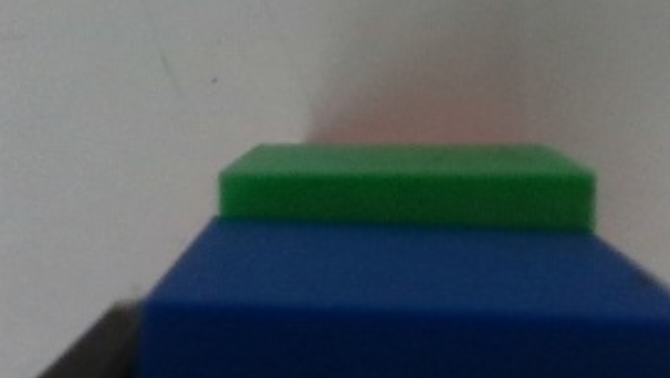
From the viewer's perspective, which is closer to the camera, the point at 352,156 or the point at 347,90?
the point at 352,156

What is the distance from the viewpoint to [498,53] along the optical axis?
0.237 m

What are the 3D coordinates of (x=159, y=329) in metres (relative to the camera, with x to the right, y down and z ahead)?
(-0.015, 0.012, 0.095)

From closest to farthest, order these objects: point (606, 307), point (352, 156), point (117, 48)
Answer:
point (606, 307), point (352, 156), point (117, 48)

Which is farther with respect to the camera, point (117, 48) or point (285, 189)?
point (117, 48)

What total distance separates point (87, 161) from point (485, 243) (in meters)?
0.108

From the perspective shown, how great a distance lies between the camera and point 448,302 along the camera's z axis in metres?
0.101

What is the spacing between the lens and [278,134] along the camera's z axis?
237 mm

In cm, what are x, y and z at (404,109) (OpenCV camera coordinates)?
(1.5, -1.7, 23.7)

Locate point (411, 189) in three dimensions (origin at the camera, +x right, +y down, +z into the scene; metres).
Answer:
(0.013, 0.000, 0.186)

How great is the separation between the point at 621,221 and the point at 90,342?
0.155 m

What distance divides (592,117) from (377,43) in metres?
0.049

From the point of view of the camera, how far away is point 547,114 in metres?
0.238

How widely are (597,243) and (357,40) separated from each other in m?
0.088

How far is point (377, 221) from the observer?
0.592ft

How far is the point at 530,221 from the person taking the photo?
17.9cm

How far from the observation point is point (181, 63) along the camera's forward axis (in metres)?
0.236

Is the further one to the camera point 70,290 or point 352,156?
point 70,290

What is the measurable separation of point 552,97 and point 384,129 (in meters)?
0.037

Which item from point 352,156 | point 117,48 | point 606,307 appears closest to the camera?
point 606,307

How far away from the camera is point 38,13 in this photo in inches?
9.23

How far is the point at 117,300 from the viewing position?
9.38 inches

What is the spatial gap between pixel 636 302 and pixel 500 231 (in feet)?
0.200
